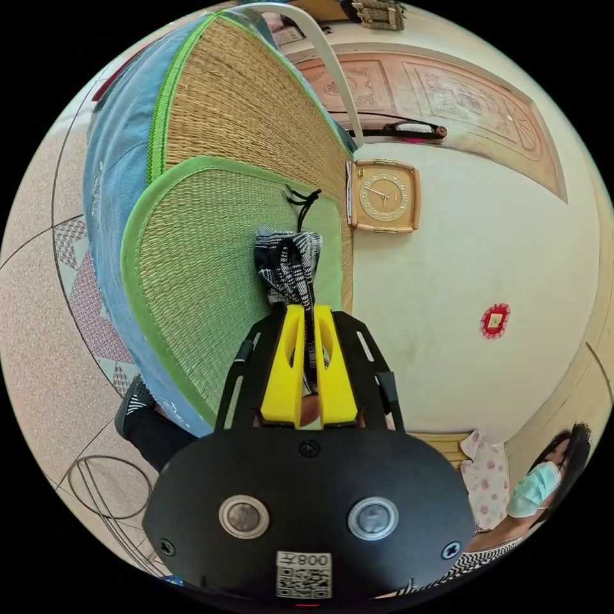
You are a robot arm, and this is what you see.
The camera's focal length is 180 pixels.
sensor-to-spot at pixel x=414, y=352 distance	128.8 cm
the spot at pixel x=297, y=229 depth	37.6 cm
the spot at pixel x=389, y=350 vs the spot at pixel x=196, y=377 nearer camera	The spot at pixel x=196, y=377
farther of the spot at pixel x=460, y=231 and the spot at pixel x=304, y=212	The spot at pixel x=460, y=231
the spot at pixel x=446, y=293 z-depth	100.9 cm
